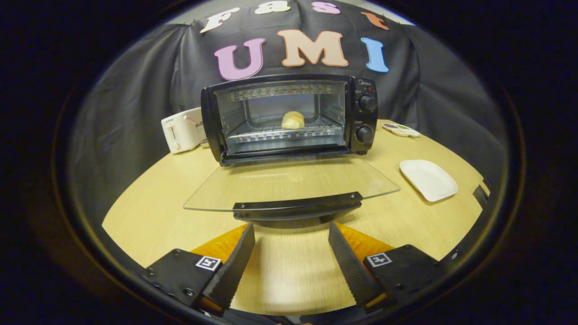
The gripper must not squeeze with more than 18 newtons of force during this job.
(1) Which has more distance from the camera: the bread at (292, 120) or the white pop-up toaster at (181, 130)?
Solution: white pop-up toaster
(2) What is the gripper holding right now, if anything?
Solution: Nothing, it is empty
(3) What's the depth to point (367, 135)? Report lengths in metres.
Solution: 0.259
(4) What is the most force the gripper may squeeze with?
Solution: The gripper may squeeze with at most 18 newtons.
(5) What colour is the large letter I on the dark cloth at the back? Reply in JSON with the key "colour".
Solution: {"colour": "blue"}
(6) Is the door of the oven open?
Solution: Yes, it is open
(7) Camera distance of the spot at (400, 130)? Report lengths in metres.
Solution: 0.468
